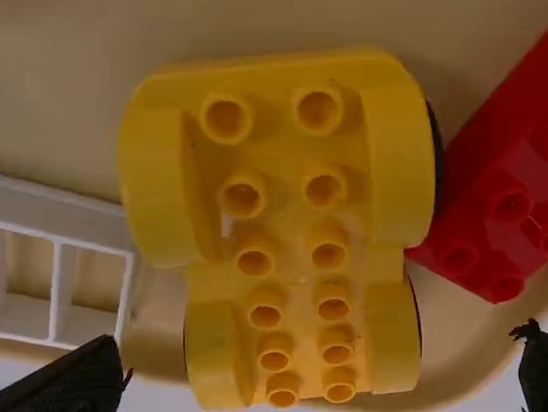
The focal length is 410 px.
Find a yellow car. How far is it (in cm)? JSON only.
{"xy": [286, 173], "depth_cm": 7.8}
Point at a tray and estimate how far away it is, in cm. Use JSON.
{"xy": [270, 3], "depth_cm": 8.4}
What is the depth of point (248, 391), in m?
0.101
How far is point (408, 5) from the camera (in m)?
0.086
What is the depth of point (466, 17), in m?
0.088
